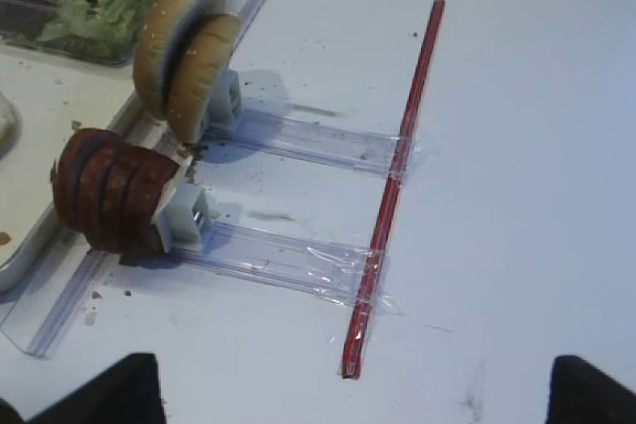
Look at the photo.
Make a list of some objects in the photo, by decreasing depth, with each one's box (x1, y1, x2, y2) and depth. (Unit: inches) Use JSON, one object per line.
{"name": "white plastic block", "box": [151, 157, 213, 253], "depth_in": 12.2}
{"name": "sliced brown sausage", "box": [76, 143, 121, 249], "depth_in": 11.3}
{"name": "sliced brown sausage", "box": [51, 129, 120, 229], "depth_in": 11.3}

